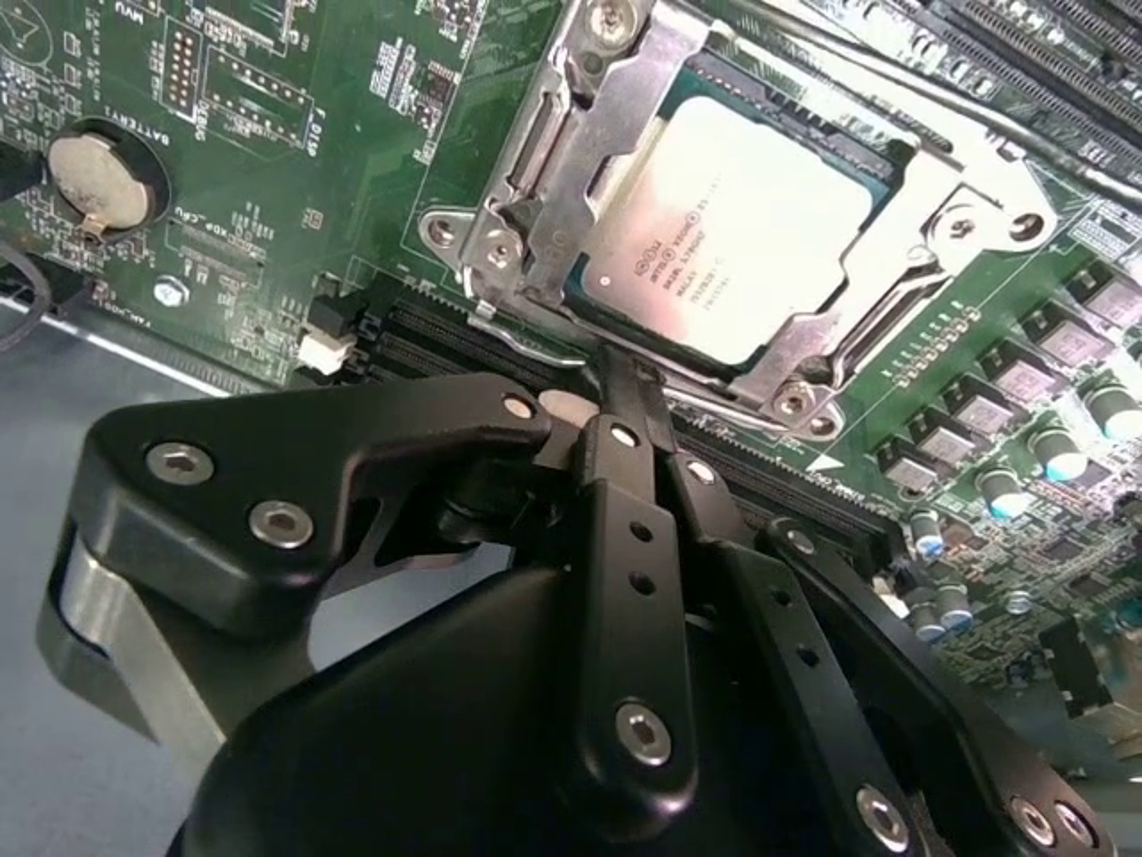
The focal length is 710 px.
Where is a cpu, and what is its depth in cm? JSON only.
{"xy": [748, 213], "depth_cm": 12.6}
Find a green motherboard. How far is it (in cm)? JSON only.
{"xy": [252, 161], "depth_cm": 14.2}
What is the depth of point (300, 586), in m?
0.07
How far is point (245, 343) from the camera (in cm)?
17.4
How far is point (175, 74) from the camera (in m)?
0.13
